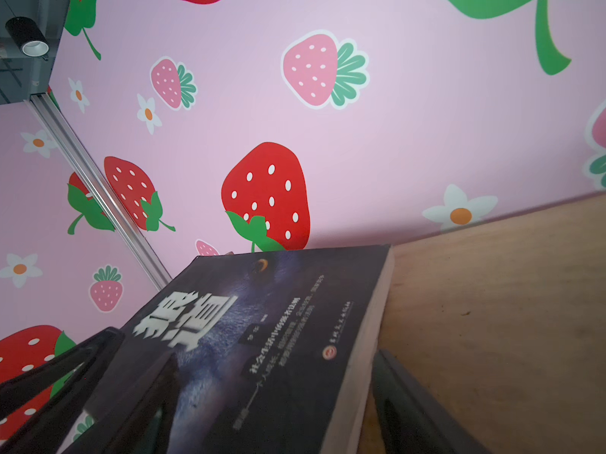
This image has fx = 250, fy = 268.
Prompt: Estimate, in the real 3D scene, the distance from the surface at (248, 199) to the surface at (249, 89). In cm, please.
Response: 15.3 cm

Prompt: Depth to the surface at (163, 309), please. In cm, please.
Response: 22.2 cm

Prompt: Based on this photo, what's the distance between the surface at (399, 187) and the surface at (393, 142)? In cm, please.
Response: 4.8 cm

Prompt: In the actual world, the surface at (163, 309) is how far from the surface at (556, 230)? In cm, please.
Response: 29.3 cm

